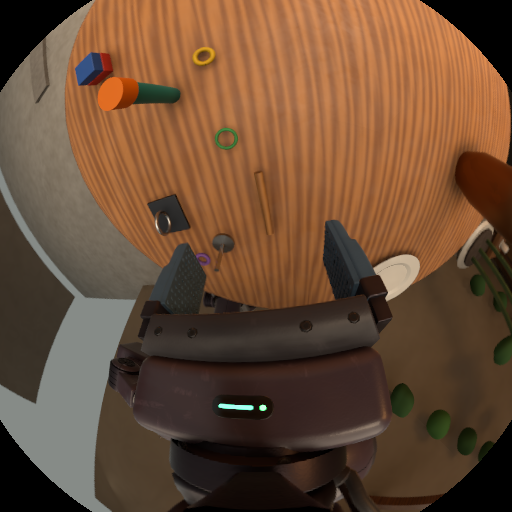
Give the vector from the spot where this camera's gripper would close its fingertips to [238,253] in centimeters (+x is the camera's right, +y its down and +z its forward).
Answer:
(-4.4, -0.3, 31.3)

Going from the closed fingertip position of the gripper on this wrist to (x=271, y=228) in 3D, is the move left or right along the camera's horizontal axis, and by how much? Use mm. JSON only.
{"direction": "right", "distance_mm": 30}

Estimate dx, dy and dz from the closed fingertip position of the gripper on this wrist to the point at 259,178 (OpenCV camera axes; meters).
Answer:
(0.004, -0.131, 0.167)

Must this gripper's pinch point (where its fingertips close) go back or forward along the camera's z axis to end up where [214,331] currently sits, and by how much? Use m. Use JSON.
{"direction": "back", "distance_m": 0.067}

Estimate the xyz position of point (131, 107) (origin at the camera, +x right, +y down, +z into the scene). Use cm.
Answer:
(-22.9, -27.3, 20.1)

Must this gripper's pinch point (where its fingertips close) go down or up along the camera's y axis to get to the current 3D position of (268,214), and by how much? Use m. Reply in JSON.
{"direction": "up", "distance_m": 0.078}

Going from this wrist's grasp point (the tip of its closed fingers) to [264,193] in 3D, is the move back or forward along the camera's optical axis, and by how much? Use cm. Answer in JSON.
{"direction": "forward", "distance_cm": 18.8}

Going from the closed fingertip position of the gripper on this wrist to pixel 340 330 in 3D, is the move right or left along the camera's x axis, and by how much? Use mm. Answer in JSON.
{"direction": "right", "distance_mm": 27}

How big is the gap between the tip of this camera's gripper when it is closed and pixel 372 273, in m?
0.079

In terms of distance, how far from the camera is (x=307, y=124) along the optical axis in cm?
23.9

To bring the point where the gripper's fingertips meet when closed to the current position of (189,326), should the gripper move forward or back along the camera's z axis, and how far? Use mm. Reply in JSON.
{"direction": "back", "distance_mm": 64}

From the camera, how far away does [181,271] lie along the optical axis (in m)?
0.111

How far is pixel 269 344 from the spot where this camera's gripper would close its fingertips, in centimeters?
8.2

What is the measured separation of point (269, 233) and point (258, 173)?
0.430ft

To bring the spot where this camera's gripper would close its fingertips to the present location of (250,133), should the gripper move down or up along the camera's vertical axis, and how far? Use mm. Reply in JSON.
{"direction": "up", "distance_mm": 200}

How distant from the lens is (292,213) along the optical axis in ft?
1.189

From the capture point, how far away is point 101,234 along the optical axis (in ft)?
5.064

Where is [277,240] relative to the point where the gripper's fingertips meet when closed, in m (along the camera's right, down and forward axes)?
(0.047, -0.032, 0.281)
